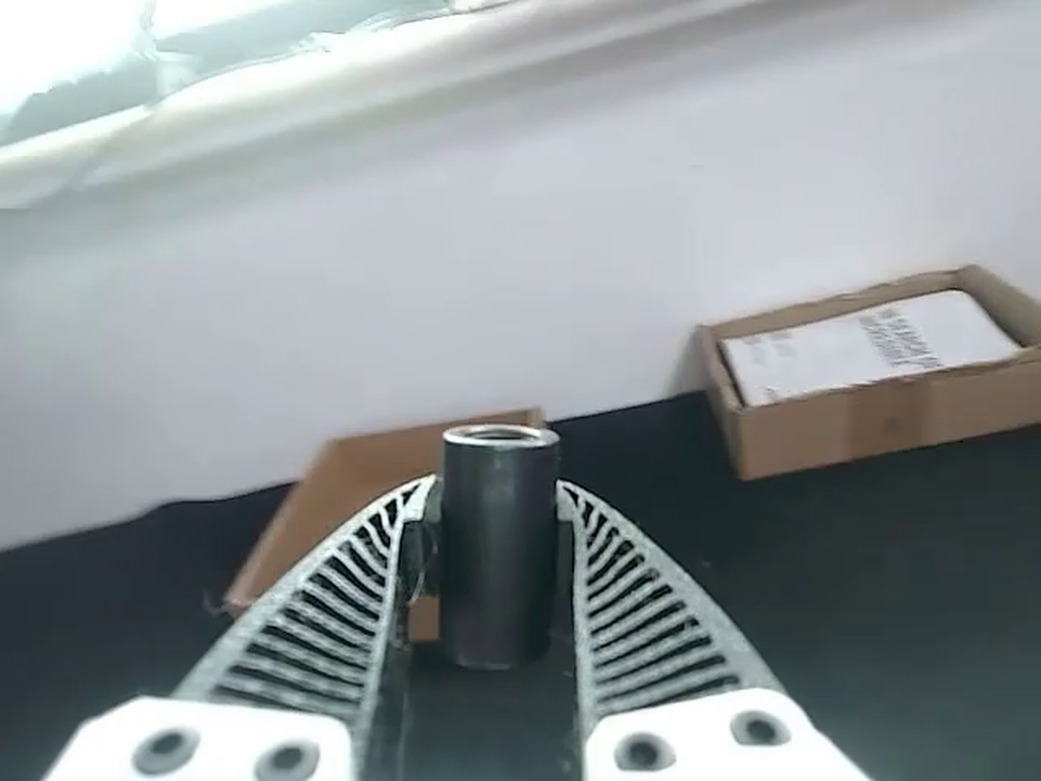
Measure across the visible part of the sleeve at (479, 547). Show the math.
True size ≈ 2.2 cm
Edge pixels: (426, 547), (558, 547)
Size in pixels = 558 - 426 = 132 px
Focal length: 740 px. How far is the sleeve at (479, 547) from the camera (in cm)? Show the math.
Distance = focal length · true size / size in pixels = 740 · 2.2 / 132 = 12.3 cm
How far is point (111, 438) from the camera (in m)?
0.564
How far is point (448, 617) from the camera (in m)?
0.127
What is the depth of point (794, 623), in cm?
34.6
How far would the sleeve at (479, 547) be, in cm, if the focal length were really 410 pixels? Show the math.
Distance = focal length · true size / size in pixels = 410 · 2.2 / 132 = 6.8 cm
